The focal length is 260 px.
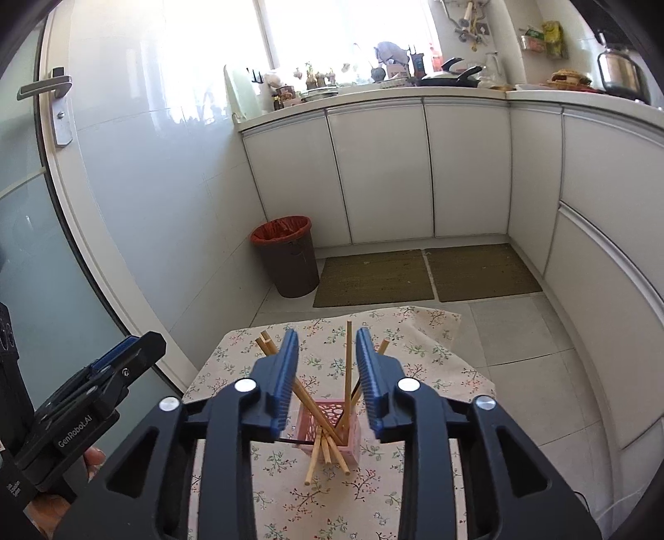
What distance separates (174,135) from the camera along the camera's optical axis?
0.618 meters

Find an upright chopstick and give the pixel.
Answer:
(347, 366)

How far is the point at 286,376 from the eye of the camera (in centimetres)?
9.2

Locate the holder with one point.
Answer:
(328,428)

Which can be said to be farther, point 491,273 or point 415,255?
point 415,255

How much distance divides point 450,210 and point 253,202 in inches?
35.87

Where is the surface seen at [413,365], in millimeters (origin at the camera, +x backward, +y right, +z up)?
(-442, 163, -172)

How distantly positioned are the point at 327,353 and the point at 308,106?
0.929 meters

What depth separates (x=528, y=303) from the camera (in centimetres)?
77.0

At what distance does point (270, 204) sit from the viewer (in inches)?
47.01

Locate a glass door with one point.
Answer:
(25, 232)

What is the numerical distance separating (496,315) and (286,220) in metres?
0.979

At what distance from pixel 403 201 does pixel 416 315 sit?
68.2 centimetres

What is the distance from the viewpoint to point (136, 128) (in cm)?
46.6

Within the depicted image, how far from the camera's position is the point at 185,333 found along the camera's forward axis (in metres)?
0.670

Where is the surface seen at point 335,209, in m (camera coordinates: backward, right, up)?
(-1.158, 0.037, 0.297)

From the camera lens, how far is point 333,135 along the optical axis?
0.956 metres

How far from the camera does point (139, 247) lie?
52.5 cm

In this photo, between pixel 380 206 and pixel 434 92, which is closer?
pixel 434 92
